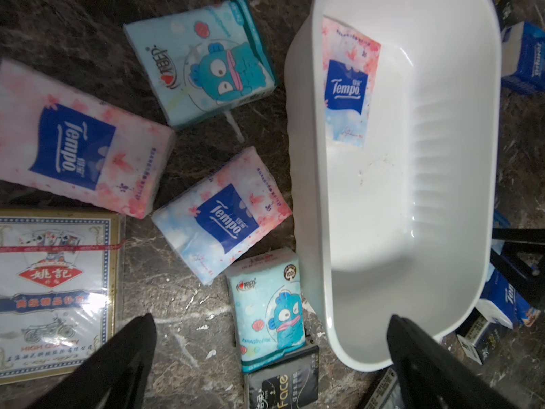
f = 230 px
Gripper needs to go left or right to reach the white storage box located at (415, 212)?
Pretty sure it's right.
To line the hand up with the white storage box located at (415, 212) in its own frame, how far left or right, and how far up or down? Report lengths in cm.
Shift 14.3 centimeters to the right and 3.1 centimeters down.
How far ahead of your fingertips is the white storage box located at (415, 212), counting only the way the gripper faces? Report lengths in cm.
14.2 centimeters more.
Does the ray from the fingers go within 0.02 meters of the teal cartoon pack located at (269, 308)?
No
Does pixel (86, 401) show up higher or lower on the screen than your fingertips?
In the photo, pixel (86, 401) appears lower than the fingertips.
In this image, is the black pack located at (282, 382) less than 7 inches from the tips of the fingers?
Yes
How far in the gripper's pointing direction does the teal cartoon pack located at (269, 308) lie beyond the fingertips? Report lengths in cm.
4.9 centimeters from the fingertips.
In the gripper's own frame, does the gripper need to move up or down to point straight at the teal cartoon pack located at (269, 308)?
It's down.
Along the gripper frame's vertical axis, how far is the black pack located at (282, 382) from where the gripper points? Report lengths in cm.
The up/down move of the end effector in its own frame that lines it up with the black pack located at (282, 382) is 11.5 centimeters down.
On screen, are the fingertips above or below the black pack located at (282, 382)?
The fingertips appear above the black pack located at (282, 382) in the picture.
